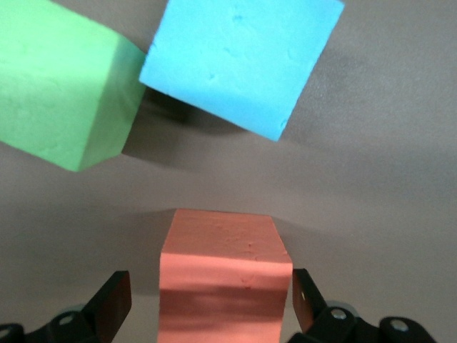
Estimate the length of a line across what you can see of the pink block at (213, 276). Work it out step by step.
True size ≈ 6.0 cm
Edges: (160, 275), (290, 279)
Size in the image = √((290 − 160)² + (279 − 275)²) = 130 px
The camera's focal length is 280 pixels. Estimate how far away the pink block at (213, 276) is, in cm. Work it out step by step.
Depth = focal length × true size ÷ size in the image = 280 × 6.0 ÷ 130 = 12.9 cm
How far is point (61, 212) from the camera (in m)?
0.179
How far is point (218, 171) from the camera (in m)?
0.176
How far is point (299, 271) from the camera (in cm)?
14.1
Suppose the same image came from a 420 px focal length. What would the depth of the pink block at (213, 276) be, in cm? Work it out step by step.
Depth = focal length × true size ÷ size in the image = 420 × 6.0 ÷ 130 = 19.4 cm
